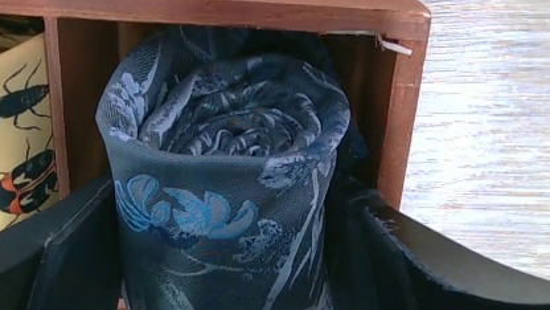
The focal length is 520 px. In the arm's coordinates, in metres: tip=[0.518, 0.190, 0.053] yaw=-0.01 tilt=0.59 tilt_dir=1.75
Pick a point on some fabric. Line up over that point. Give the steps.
Fabric: pixel (222, 127)
Where the gripper would land: (225, 177)
Error right in the image ≈ 0.002 m
Error up in the image ≈ 0.023 m
Image right, in the arm's axes = (cos(yaw), sin(yaw)) = (cos(-0.01), sin(-0.01)) = (1.000, -0.010)
Image up, in the arm's axes = (-sin(yaw), cos(yaw)) = (0.010, 1.000)
Move = error right × image right + error up × image up = 0.002 × (1.000, -0.010) + 0.023 × (0.010, 1.000) = (0.002, 0.023) m
New position = tip + move = (0.518, 0.190) + (0.002, 0.023) = (0.520, 0.213) m
Distance to move = √(0.002² + 0.023²) = 0.023 m
Lined up before the move (within 0.02 m)? 0.023 ≥ 0.02, so no
